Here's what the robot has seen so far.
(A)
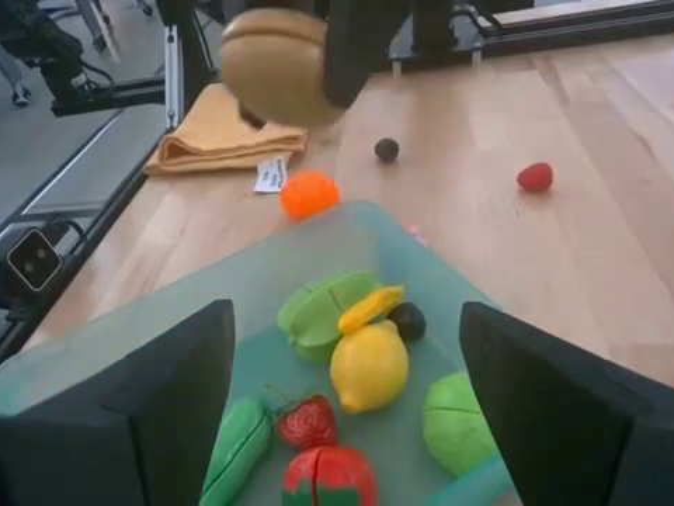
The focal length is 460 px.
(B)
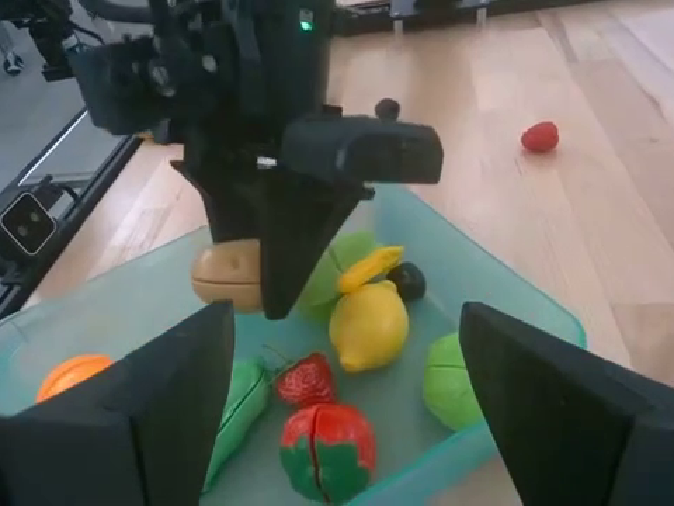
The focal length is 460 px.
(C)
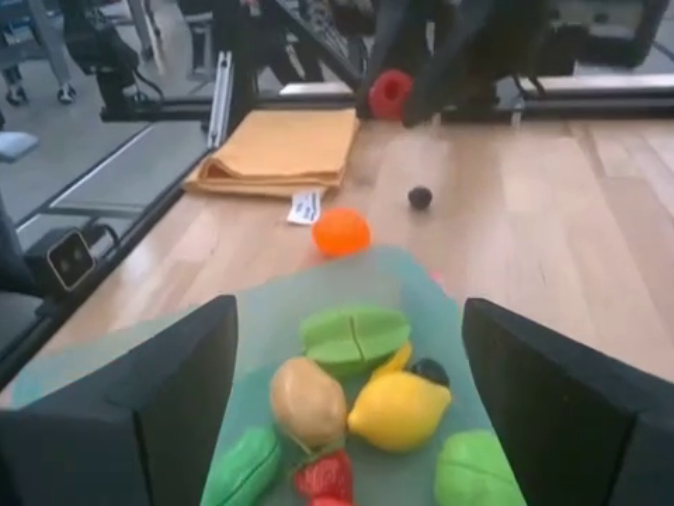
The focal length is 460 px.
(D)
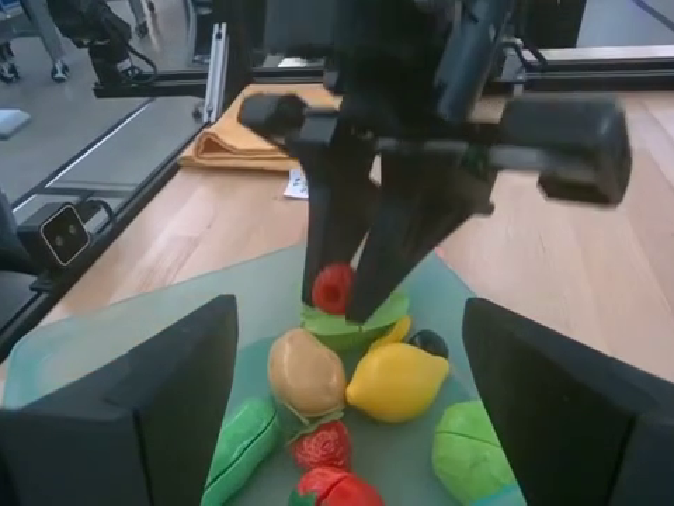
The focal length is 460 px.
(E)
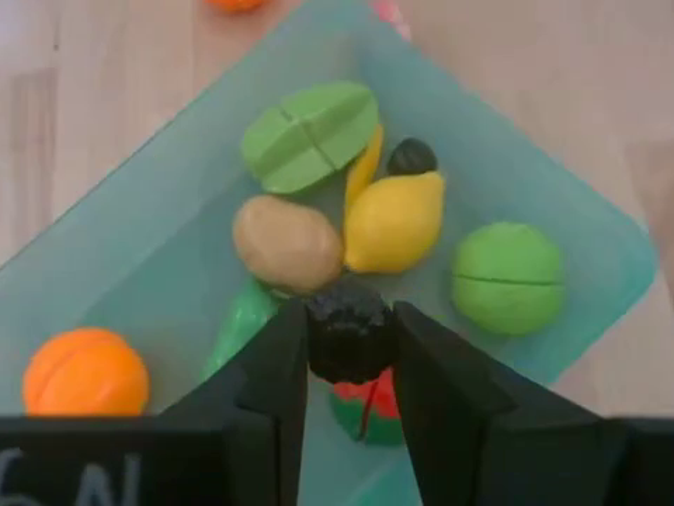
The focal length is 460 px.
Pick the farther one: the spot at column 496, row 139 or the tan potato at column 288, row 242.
the spot at column 496, row 139
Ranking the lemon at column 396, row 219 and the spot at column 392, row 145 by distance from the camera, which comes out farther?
the spot at column 392, row 145
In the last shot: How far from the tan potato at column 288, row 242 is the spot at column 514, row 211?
0.125 metres
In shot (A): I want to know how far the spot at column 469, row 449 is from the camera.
0.212 metres
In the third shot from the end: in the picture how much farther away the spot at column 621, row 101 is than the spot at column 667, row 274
0.251 metres
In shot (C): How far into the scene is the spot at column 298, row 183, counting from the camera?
0.513 metres
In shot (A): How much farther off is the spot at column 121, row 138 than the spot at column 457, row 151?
2.194 metres
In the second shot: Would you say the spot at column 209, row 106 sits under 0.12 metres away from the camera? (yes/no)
no
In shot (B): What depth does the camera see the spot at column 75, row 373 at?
0.227 metres
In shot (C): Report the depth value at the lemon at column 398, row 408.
0.252 metres
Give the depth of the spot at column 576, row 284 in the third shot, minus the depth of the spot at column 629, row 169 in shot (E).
0.126 metres
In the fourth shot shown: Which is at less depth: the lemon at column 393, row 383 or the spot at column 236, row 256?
the lemon at column 393, row 383
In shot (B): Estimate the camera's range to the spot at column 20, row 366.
0.247 metres
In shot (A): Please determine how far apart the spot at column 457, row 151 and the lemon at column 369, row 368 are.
0.291 metres
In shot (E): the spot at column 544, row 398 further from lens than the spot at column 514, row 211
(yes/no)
no
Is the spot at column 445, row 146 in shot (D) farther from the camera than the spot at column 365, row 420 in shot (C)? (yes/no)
no
